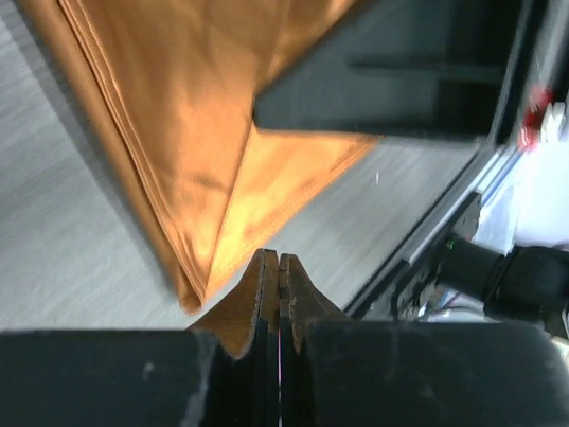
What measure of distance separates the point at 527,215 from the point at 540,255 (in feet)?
1.25

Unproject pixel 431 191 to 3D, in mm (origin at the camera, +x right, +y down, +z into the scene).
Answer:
(151, -23, 425)

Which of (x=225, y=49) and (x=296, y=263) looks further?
(x=225, y=49)

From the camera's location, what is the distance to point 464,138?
5.39 inches

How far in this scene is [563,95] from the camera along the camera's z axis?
4.90 inches

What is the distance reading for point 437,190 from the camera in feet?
1.43

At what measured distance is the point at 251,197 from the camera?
0.23 metres

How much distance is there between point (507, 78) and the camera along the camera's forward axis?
0.13 meters

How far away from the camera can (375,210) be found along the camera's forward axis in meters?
0.35

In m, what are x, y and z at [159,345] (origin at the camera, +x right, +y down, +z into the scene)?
(-0.010, 0.011, 0.033)

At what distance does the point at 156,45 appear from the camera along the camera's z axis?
165 mm

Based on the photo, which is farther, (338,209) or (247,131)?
(338,209)

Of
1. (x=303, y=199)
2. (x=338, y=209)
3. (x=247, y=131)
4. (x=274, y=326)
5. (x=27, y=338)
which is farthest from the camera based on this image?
(x=338, y=209)

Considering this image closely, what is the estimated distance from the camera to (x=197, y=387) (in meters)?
0.03

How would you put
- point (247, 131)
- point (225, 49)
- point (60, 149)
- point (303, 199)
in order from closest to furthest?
point (60, 149), point (225, 49), point (247, 131), point (303, 199)

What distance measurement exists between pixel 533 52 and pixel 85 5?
14.6 centimetres

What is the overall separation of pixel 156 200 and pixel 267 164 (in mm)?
70

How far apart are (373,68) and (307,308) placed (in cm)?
8.2

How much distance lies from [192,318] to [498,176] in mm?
498

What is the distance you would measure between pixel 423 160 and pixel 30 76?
13.00 inches

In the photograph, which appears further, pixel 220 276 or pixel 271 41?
pixel 220 276

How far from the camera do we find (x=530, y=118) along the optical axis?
0.13 m

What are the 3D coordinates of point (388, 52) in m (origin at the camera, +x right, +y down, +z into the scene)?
(0.033, -0.051, 0.132)
